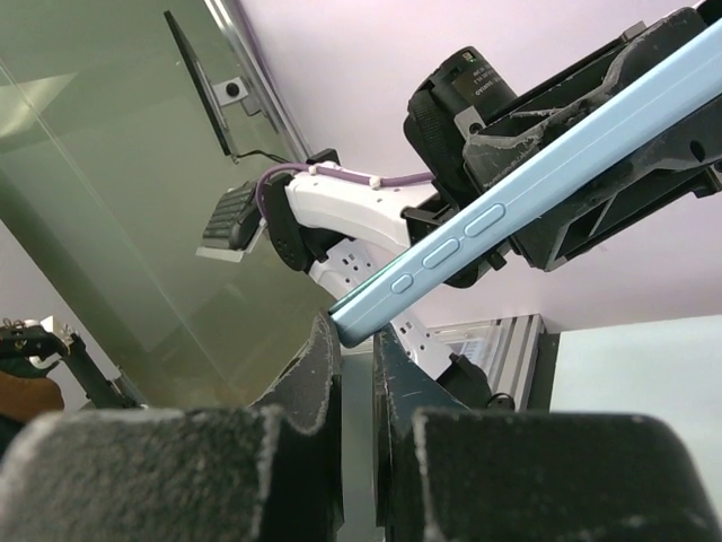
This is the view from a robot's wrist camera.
Operator: Pixel 8,278 is it farther from camera than pixel 88,41?
Robot: yep
Operator: Work out how far pixel 397,355 is from the camera's viewpoint.
Robot: It's roughly 105 mm from the lens.
Operator: How far is pixel 380,140 from me, looking through this camera?
Robot: The camera is 734 mm from pixel 380,140.
Operator: Which one is more in the foreground, pixel 183,29 or pixel 23,127?
Robot: Pixel 183,29 is closer to the camera.
Operator: Please tell me the depth of pixel 309,42 as seen from the camera.
Robot: 696 mm, roughly.
Operator: Could you tell me how far apart pixel 309,42 and pixel 380,140 really are?
Robot: roughly 189 mm
Operator: What's the 3D distance pixel 397,355 to pixel 23,127?
Robot: I'd say 1571 mm.
